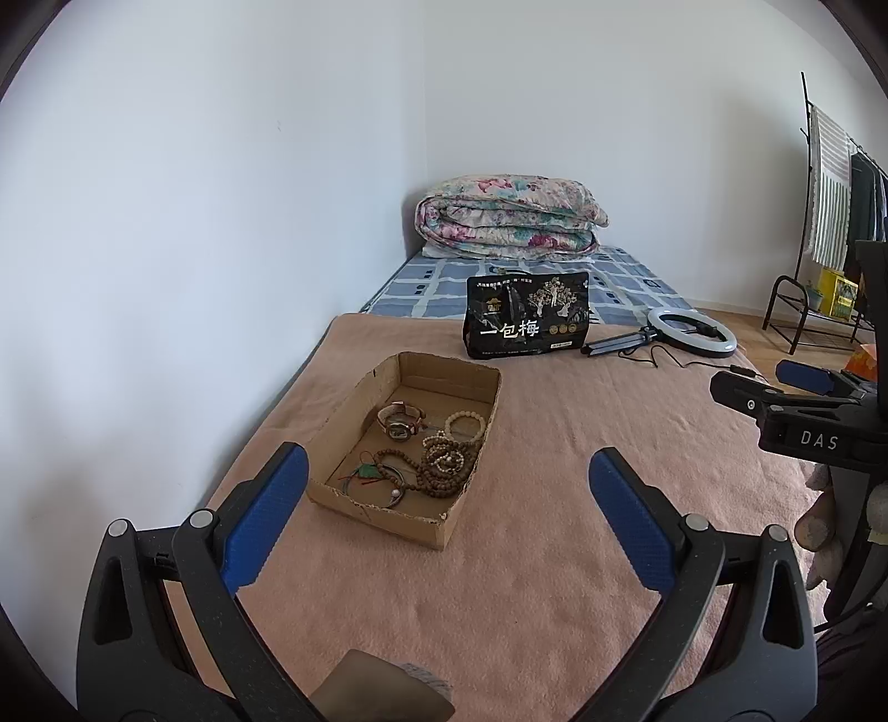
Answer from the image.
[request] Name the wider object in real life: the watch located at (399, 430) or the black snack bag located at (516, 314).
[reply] black snack bag
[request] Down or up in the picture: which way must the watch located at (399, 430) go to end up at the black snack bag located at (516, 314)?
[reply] up
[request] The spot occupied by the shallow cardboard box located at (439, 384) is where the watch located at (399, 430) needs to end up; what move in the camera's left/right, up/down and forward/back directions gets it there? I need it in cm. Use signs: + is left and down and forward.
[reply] (-4.9, -4.9, +9.2)
